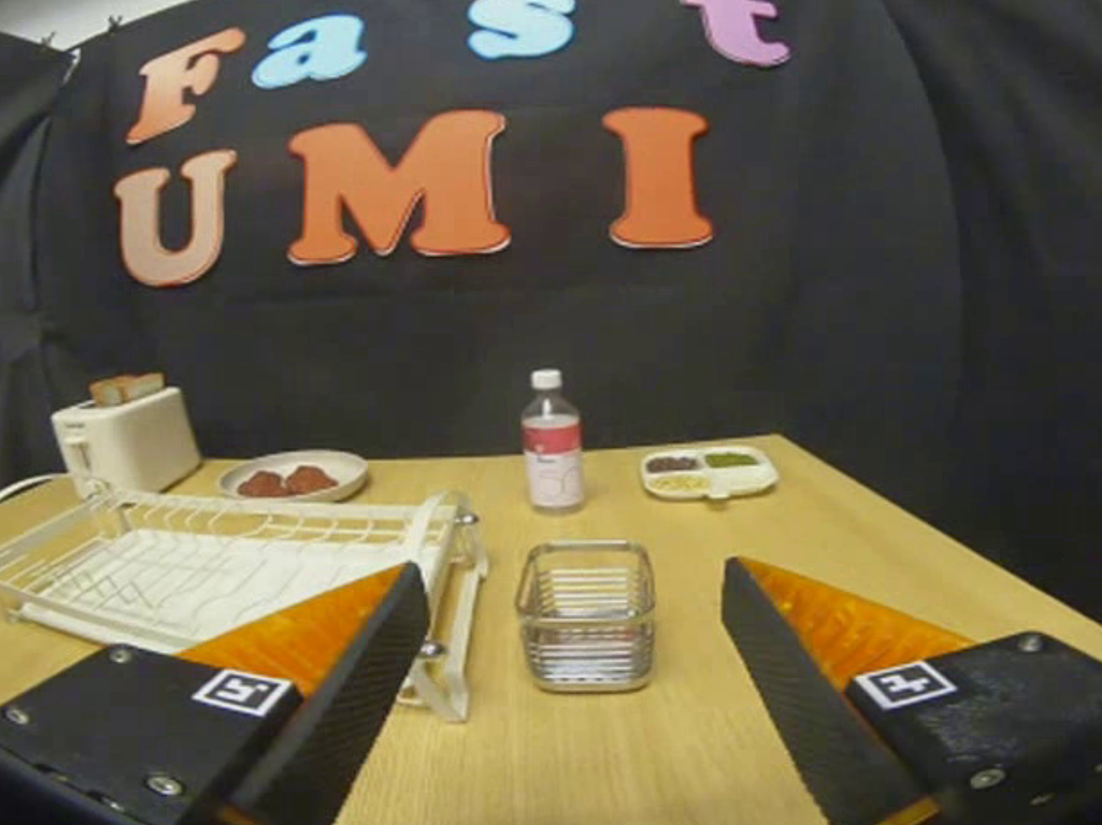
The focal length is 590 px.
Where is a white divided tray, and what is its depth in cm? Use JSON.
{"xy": [709, 472], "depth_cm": 66.0}
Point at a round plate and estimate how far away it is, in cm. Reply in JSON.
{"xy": [295, 476], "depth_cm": 69.4}
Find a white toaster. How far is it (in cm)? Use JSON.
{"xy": [126, 434], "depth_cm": 58.2}
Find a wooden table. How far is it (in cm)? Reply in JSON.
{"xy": [559, 777], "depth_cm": 23.7}
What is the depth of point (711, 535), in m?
0.529
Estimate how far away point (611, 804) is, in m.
0.215
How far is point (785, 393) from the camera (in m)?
0.865
